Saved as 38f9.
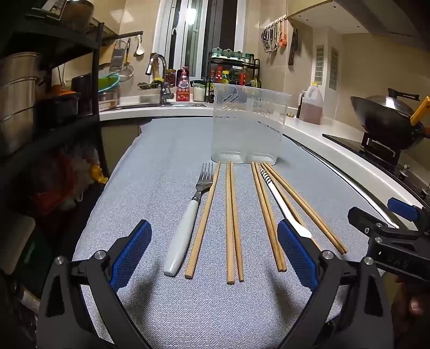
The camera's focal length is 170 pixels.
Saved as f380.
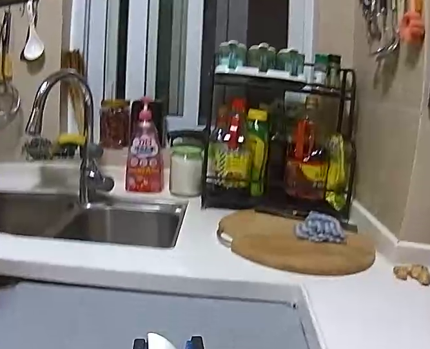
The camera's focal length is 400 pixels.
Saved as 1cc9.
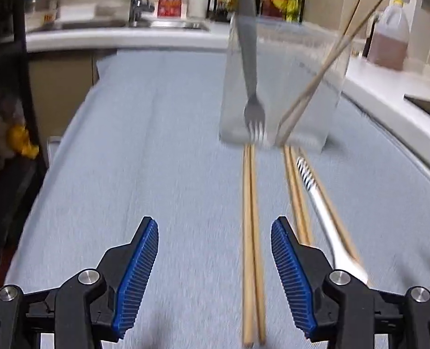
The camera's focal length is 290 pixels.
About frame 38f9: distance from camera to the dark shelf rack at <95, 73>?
0.515 m.
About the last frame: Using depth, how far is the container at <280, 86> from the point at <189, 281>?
0.233 m.
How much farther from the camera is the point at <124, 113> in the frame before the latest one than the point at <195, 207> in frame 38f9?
0.997 m.
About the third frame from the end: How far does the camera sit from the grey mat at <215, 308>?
0.095 m.
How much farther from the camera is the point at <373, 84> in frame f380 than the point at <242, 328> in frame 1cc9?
0.780 m.
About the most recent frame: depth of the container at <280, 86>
0.310 m.
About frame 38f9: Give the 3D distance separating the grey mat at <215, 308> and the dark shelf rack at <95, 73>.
0.912 m.
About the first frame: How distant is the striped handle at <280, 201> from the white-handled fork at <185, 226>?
0.132 m.
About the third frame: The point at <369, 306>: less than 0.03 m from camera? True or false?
False.
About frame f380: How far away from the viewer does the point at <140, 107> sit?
1.171 m.
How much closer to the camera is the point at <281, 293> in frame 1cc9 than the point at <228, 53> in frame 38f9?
0.800 m.
